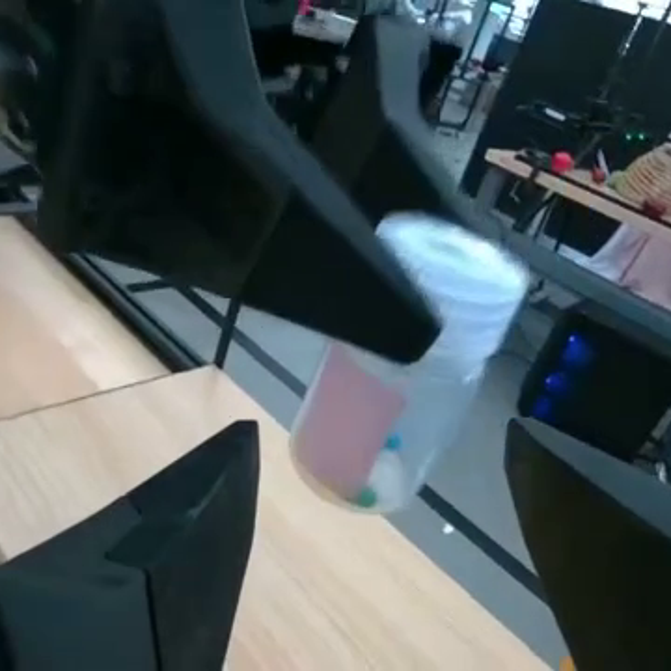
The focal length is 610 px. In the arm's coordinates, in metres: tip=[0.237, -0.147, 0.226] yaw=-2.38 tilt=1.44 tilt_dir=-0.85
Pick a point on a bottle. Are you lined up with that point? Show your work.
Bottle: pixel (384, 409)
Spot straight below the gripper: below the picture
Error right in the picture: about 0.002 m
Error up in the picture: about 0.009 m
Picture right, in the arm's axes = (cos(yaw), sin(yaw)) = (cos(-2.38), sin(-2.38)) = (-0.724, -0.690)
Picture up, in the arm's axes = (-sin(yaw), cos(yaw)) = (0.690, -0.724)
Move = error right * picture right + error up * picture up = 0.002 * (-0.724, -0.690) + 0.009 * (0.690, -0.724) = (0.005, -0.008) m
Target = tip + move = (0.237, -0.147) + (0.005, -0.008) = (0.242, -0.155) m
Length of the move = sqrt(0.005^2 + (-0.008)^2) = 0.009 m
Lined up (within 0.02 m)? 0.009 < 0.02, so yes
